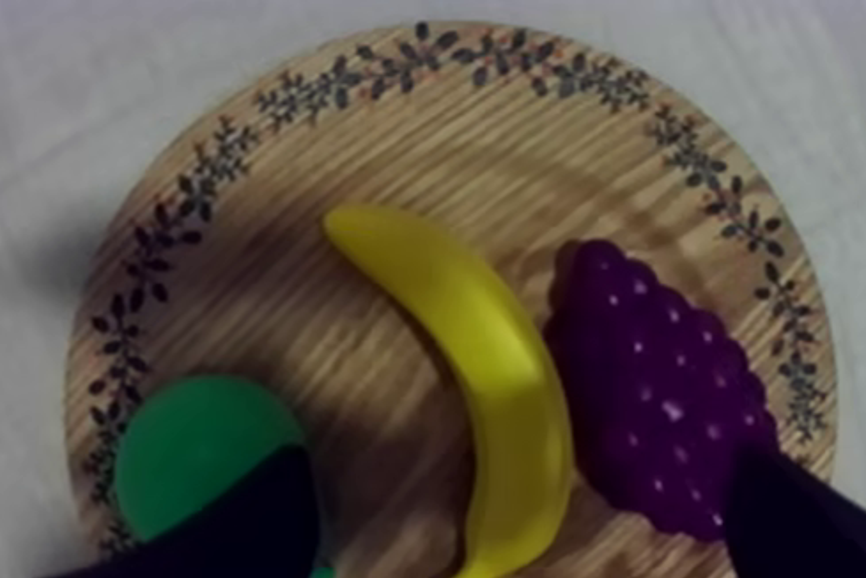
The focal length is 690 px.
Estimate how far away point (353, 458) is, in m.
0.263
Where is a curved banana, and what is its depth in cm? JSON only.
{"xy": [441, 281], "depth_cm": 24.1}
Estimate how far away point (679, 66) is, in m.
0.287
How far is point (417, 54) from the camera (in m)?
0.259
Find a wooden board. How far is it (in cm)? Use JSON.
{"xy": [482, 126], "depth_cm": 26.4}
